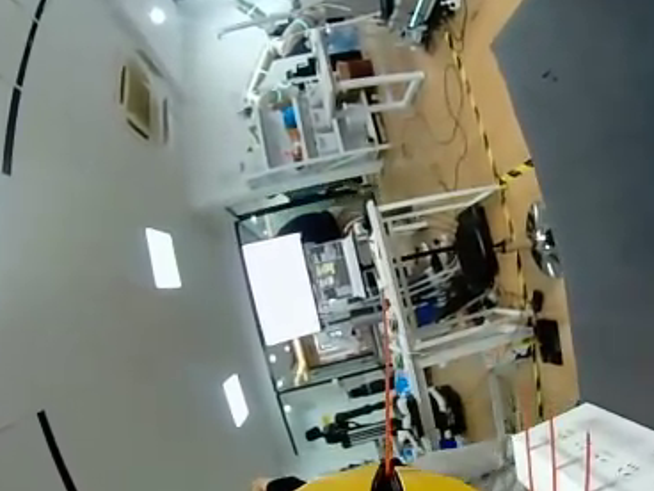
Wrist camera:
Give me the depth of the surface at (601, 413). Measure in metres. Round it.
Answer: ~0.29 m.
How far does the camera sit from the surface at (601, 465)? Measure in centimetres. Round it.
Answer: ~21 cm.
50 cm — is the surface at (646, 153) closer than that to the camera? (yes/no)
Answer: Yes.
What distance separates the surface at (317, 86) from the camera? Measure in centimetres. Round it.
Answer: ~458 cm.
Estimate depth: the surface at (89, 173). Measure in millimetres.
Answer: ~2493 mm.
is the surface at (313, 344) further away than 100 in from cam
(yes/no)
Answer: Yes.
